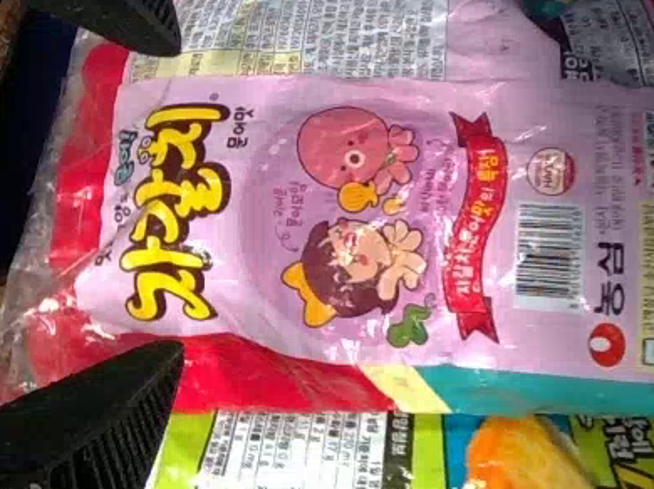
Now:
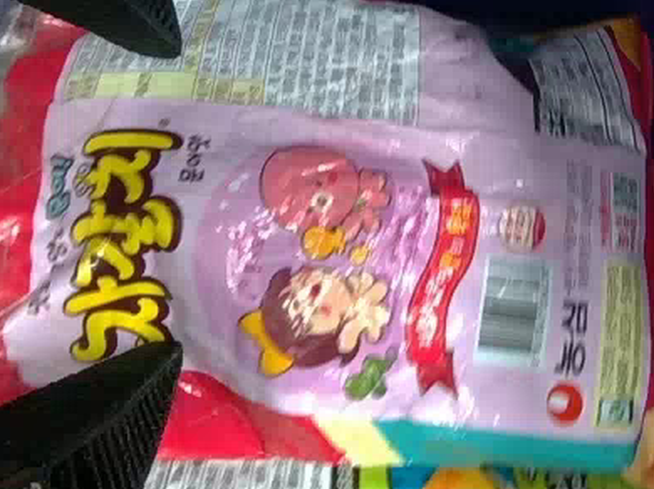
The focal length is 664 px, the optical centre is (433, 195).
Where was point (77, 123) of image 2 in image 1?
[141, 101]
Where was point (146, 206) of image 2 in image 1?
[199, 173]
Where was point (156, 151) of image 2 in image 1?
[207, 122]
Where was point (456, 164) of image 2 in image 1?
[483, 115]
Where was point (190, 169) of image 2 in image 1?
[236, 137]
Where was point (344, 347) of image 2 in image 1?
[384, 296]
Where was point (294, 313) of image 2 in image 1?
[333, 264]
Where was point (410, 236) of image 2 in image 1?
[440, 186]
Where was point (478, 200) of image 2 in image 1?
[506, 147]
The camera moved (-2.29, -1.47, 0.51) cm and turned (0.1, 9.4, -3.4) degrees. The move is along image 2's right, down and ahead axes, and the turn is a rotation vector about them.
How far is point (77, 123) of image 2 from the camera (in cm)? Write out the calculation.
Same point in image 1: (141, 101)
Lens distortion: small
With the camera's turn undone = (141, 101) rotated by (-0.1, -9.4, 3.4) degrees = (7, 71)
Parallax in x = 7 - 77 = -70 px
Pixels from centre = 7 - 433 = -426 px
Depth = (focal length * move right - pixels from centre * move ahead) / parallax = (664 * (-2.29) - (-426) * 0.51) / (-70) = (-1520.56 - (-217.26)) / (-70) = -1303.3 / (-70) = 18.6 cm
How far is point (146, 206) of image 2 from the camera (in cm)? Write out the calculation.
Same point in image 1: (199, 173)
Lens distortion: small
With the camera's turn undone = (199, 173) rotated by (-0.1, -9.4, 3.4) degrees = (70, 154)
Parallax in x = 70 - 146 = -76 px
Pixels from centre = 70 - 433 = -363 px
Depth = (focal length * move right - pixels from centre * move ahead) / parallax = (664 * (-2.29) - (-363) * 0.51) / (-76) = (-1520.56 - (-185.13)) / (-76) = -1335.43 / (-76) = 17.6 cm
